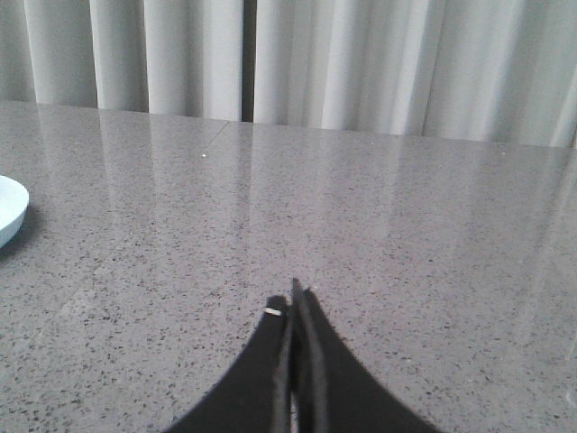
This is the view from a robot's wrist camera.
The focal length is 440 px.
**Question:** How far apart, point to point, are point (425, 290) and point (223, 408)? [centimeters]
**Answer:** Roughly 26.0 centimeters

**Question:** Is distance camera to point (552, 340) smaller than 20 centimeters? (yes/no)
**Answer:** No

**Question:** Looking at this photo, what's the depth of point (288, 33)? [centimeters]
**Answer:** Roughly 69.1 centimeters

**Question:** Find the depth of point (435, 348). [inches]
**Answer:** Roughly 9.8 inches

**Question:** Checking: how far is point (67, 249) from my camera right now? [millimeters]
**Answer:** Roughly 321 millimeters

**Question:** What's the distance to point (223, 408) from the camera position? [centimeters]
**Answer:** Roughly 6.7 centimeters

